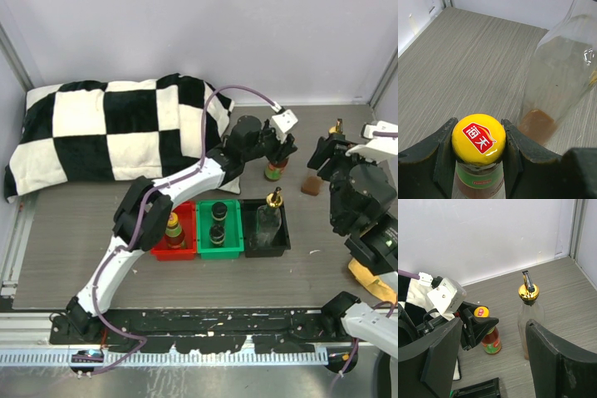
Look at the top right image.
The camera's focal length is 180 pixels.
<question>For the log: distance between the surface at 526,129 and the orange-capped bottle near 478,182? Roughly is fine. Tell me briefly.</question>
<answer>About 14 cm apart.</answer>
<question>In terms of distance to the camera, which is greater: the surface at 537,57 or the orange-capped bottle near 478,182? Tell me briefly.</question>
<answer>The surface at 537,57, I'd say.</answer>
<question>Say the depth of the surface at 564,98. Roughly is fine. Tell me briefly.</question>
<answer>16 cm.</answer>
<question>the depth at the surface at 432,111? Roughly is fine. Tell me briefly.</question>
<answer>Somewhere near 33 cm.</answer>
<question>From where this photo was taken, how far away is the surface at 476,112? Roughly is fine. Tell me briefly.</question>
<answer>I'd say 33 cm.</answer>
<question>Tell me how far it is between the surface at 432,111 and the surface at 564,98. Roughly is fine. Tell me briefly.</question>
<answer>Somewhere around 25 cm.</answer>
